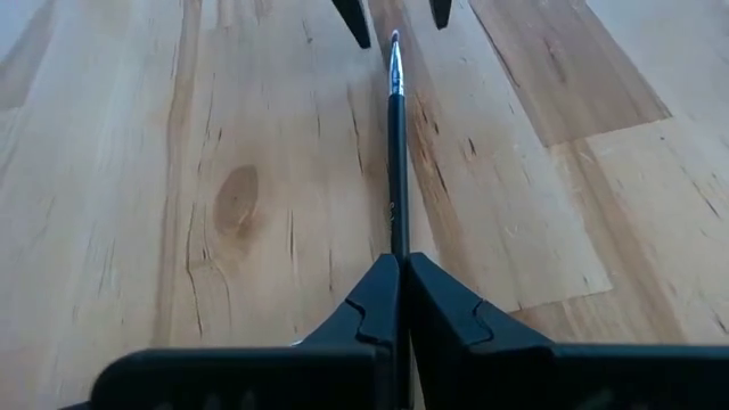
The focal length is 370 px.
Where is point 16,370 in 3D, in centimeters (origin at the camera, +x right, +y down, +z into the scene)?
(-9.0, 4.2, 9.3)

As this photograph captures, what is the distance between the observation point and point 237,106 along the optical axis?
0.395ft

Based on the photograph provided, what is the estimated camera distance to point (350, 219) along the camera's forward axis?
0.324 feet

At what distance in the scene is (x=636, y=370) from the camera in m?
0.033

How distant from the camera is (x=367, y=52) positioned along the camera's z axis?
0.123 meters

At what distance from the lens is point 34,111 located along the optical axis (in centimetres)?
13.1

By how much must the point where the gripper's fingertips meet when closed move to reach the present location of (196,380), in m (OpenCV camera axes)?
(-0.027, -0.002, -0.075)

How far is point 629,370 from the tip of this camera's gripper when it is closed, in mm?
77

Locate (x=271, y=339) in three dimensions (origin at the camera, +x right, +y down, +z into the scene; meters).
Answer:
(-0.024, 0.032, 0.089)

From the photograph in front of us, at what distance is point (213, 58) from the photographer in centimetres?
13.1

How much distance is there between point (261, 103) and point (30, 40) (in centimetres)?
11.3

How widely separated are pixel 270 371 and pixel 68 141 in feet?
0.443

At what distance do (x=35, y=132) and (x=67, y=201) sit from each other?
1.38 inches

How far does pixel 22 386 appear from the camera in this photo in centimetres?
9.1

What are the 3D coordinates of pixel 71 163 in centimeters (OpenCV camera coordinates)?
(-9.8, -1.4, 11.9)

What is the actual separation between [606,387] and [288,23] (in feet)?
0.453

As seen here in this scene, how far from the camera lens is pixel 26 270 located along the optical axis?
0.345 ft

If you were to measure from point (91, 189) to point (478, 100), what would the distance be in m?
0.122

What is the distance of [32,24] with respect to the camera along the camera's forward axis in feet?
0.501
